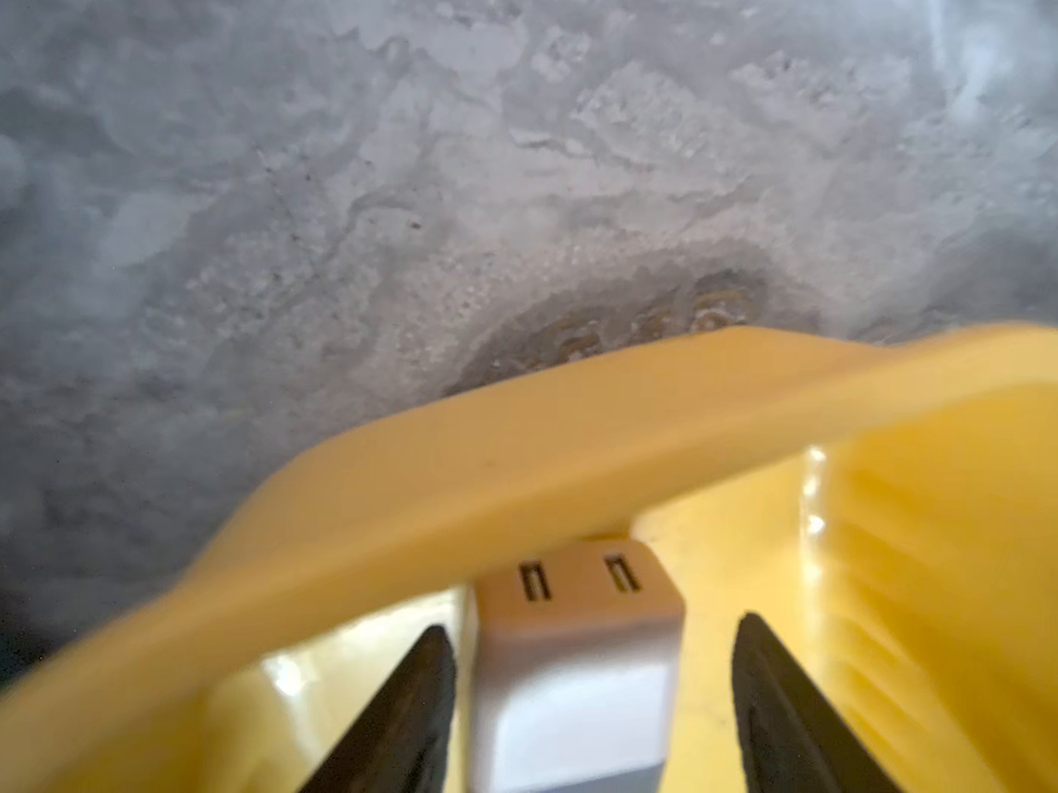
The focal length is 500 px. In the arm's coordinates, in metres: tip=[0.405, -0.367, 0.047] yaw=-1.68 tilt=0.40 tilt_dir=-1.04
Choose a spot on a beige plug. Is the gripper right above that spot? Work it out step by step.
Beige plug: at (603, 731)
Going straight down, the gripper lands at: (595, 636)
Gap right in the image ~ -0.002 m
Gap up in the image ~ -0.005 m
Image right, in the arm's axes = (cos(yaw), sin(yaw)) = (cos(-1.68), sin(-1.68)) = (-0.109, -0.994)
Image up, in the arm's axes = (-sin(yaw), cos(yaw)) = (0.994, -0.109)
Move = gap right * image right + gap up * image up = -0.002 * (-0.109, -0.994) + (-0.005) * (0.994, -0.109) = (-0.005, 0.003) m
Goal = tip + move = (0.405, -0.367) + (-0.005, 0.003) = (0.400, -0.364) m
Length of the move = sqrt((-0.005)**2 + 0.003**2) = 0.006 m
Lined up (within 0.02 m)? 0.006 < 0.02, so yes
